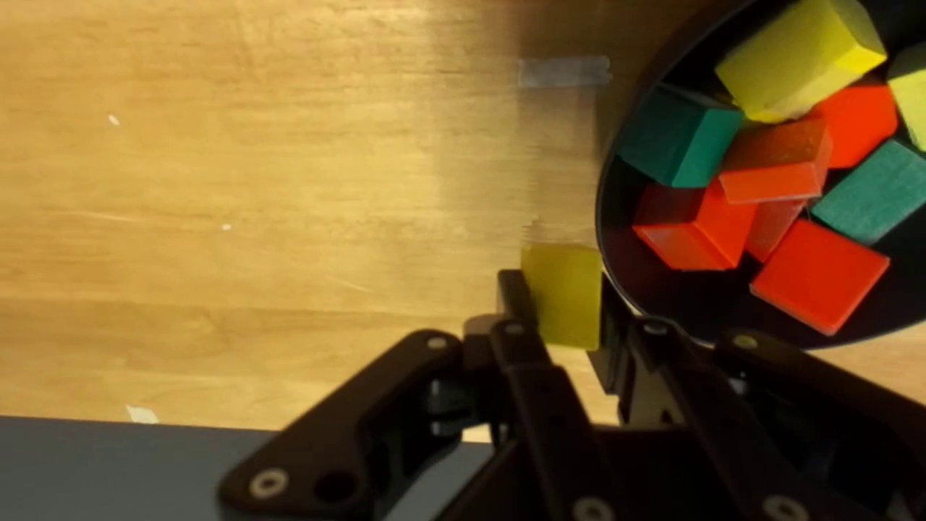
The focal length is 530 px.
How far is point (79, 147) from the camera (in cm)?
28.3
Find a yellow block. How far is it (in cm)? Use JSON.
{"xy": [814, 49], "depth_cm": 18.6}
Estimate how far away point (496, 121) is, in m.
0.255
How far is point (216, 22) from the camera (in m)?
0.236
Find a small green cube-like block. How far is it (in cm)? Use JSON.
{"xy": [683, 127], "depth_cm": 20.4}
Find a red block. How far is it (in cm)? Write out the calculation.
Pixel: (821, 272)
Endpoints: (795, 318), (842, 236)
Size in pixels = √((842 − 795)² + (318 − 236)²) = 95 px
Actual size ≈ 4.0 cm
Depth = focal length × actual size ÷ size in pixels = 530 × 4.0 ÷ 95 = 22.3 cm
